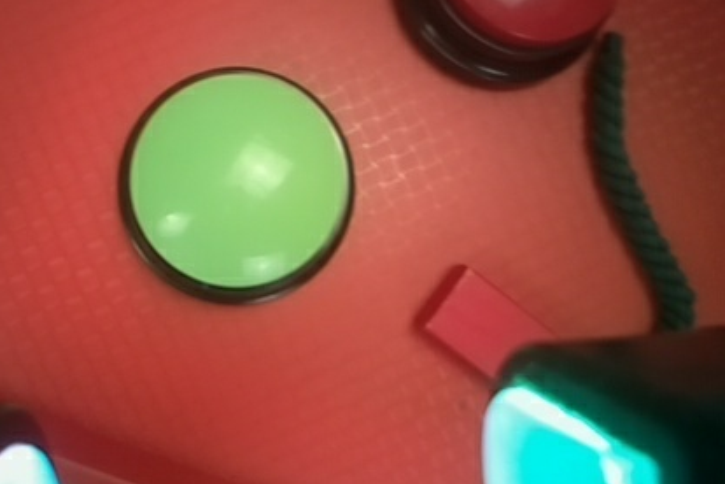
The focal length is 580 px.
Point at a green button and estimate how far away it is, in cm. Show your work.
Position in the image: (237, 183)
Opposite edges: (236, 69), (236, 302)
Apparent size = 302 - 69 = 233 px
Physical size: about 7.8 cm
Distance = focal length * physical size / apparent size = 580 * 7.8 / 233 = 19.4 cm
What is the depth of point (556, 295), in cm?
22.7
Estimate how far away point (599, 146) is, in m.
0.223
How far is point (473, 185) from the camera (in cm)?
22.5
